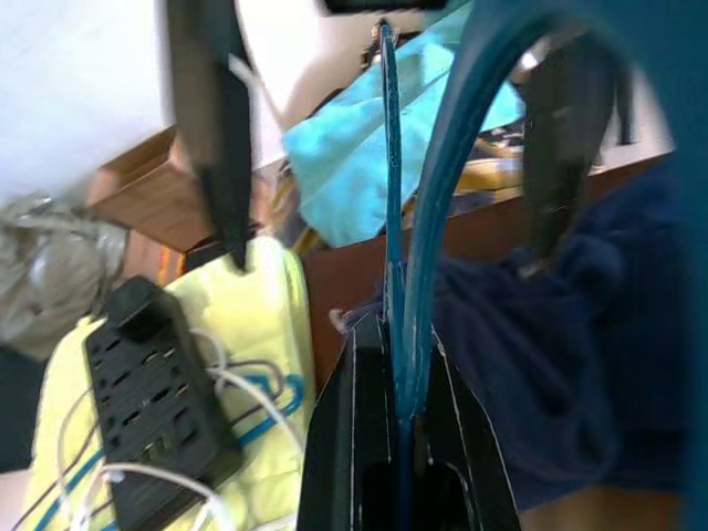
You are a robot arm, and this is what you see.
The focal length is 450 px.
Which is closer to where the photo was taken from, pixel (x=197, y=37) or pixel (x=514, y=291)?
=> Pixel (x=197, y=37), I think.
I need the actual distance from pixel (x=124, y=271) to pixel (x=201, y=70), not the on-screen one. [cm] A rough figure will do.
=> About 144 cm, straight-line.
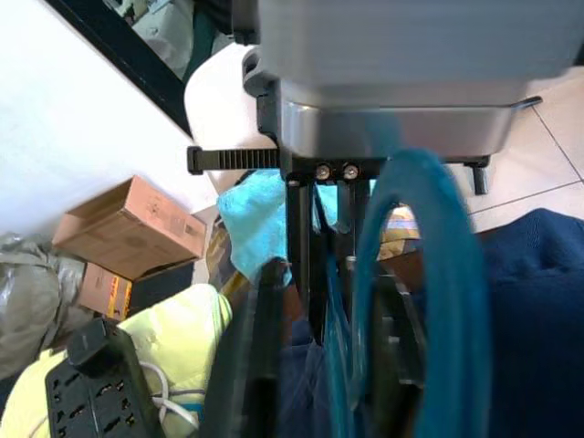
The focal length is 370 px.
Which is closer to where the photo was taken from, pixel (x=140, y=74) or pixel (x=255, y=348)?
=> Pixel (x=255, y=348), I think.
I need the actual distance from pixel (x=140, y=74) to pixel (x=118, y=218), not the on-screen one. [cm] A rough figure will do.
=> About 45 cm, straight-line.
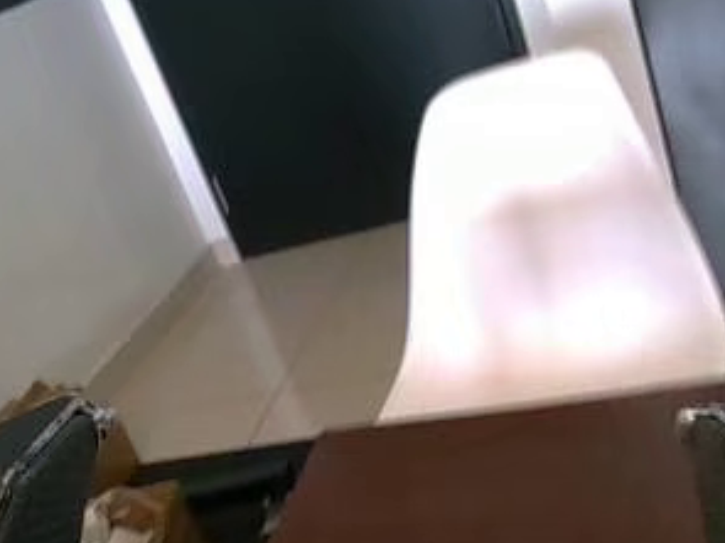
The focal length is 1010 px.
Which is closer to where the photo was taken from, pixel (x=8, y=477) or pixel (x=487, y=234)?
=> Pixel (x=8, y=477), I think.
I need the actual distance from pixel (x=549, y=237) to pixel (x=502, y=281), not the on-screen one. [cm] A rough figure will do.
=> About 7 cm, straight-line.
